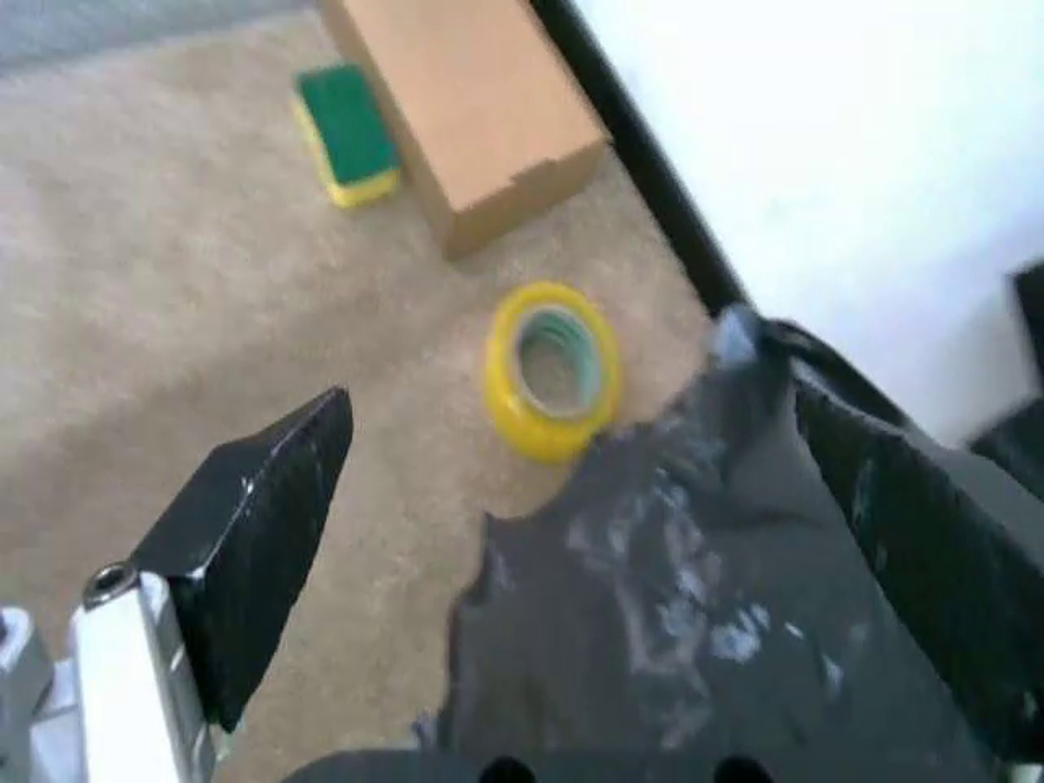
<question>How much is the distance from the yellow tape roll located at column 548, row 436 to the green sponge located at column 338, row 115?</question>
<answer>31.8 cm</answer>
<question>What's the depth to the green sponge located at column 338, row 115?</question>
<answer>52.4 cm</answer>
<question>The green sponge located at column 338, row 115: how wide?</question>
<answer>6.9 cm</answer>
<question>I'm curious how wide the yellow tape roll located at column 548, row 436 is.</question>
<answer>13.1 cm</answer>
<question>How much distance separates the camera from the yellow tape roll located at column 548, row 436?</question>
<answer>48.0 cm</answer>
